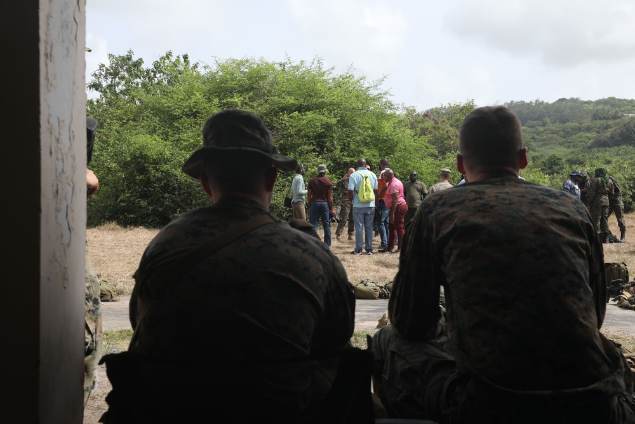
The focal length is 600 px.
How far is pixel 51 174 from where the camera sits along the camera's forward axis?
6.39 feet

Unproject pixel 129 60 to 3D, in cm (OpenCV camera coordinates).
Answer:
(-1260, -1015, 4047)

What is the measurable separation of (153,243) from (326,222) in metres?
11.0

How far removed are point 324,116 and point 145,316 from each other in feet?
67.4

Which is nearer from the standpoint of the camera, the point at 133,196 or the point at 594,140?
the point at 133,196

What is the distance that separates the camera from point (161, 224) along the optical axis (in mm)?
20984

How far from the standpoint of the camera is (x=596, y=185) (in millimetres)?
15195

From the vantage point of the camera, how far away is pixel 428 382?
96.0 inches

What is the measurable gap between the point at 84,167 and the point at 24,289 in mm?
664

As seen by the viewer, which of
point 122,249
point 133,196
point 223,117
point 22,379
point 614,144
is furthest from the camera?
point 614,144

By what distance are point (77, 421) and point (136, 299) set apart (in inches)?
26.0

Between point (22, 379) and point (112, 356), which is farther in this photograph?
point (22, 379)

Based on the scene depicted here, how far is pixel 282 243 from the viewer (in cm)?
186

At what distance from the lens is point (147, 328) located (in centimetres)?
182

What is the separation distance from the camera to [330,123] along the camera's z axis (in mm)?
22094

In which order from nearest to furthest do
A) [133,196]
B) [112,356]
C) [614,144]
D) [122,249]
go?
[112,356] < [122,249] < [133,196] < [614,144]

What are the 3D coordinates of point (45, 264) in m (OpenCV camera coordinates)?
(-0.86, 0.16, 1.90)

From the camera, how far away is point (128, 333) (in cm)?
561

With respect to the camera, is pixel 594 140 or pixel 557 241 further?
pixel 594 140

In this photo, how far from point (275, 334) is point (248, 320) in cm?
9

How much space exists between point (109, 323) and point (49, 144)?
16.0 feet

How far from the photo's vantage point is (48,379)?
1.97m

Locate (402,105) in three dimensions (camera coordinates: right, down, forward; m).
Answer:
(3.40, -4.26, 24.19)
